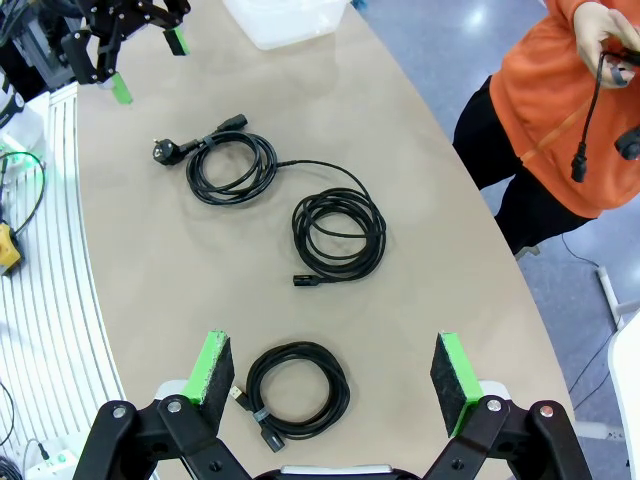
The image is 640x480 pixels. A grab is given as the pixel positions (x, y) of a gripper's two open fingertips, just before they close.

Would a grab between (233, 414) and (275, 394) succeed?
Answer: Yes

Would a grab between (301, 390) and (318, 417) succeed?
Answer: No

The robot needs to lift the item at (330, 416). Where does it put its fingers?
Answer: [[315, 402], [332, 429]]

